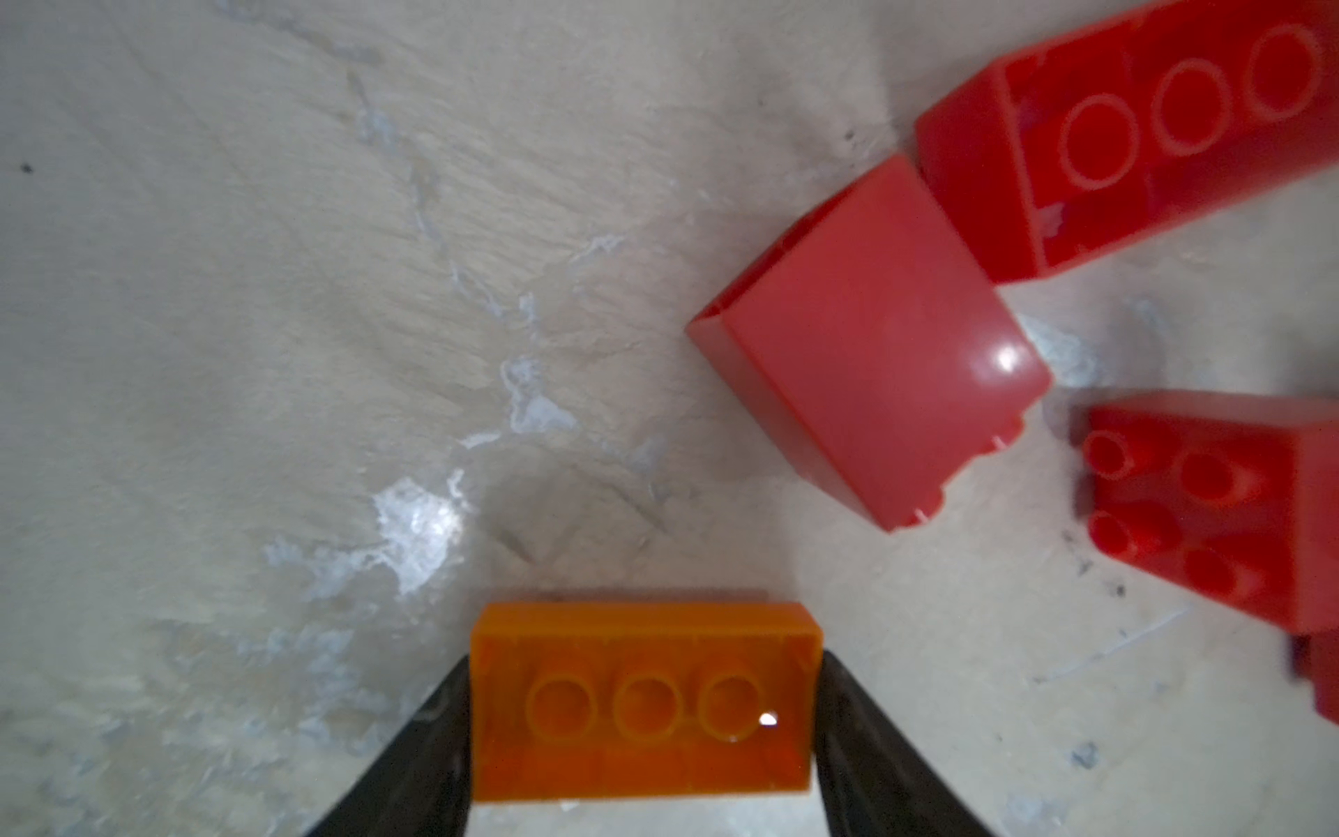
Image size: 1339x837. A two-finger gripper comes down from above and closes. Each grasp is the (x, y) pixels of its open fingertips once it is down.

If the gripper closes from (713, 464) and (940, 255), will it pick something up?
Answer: Yes

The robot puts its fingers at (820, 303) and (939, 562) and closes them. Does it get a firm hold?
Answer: No

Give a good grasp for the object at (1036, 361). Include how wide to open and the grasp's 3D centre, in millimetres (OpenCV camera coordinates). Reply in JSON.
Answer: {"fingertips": [[725, 542], [925, 151]], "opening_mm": 76, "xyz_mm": [33, -9, 87]}

